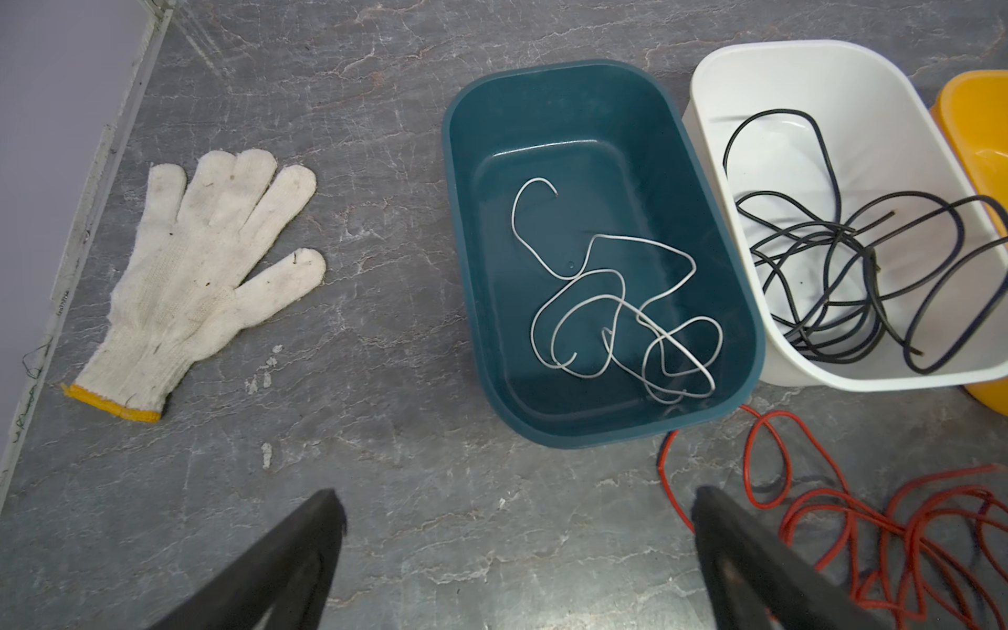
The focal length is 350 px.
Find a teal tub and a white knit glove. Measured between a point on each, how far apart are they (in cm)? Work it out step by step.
Teal tub: pixel (545, 109), depth ≈ 28.4 cm
White knit glove: pixel (201, 256), depth ≈ 27.6 cm
Difference in the image plane ≈ 29.1 cm
Depth difference = 28.4 - 27.6 = 0.8 cm
Total distance = √(difference in the image plane² + depth difference²) = √(29.1² + 0.8²) = 29.1 cm
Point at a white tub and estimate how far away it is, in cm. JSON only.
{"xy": [818, 71], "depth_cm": 28.1}
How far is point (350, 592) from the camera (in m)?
0.21
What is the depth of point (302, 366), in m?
0.26
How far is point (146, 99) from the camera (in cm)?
33.4
